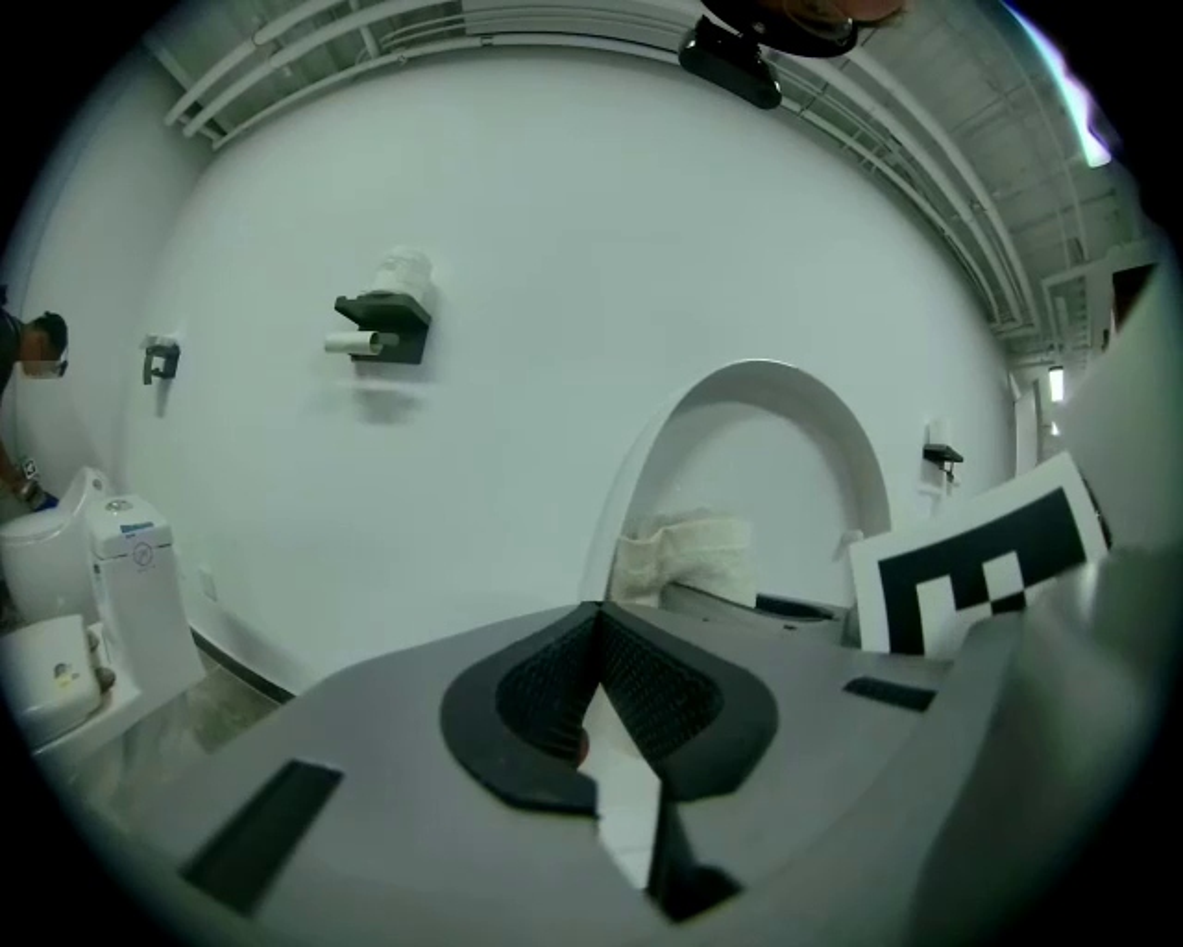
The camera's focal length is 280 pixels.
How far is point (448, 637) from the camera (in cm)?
47.7
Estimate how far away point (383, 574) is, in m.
0.47
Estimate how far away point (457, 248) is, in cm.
45.9
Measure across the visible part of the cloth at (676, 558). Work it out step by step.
Physical span ~ 8.2 cm
Edge pixels: (616, 558), (751, 558)
Span in pixels = 751 - 616 = 135 px
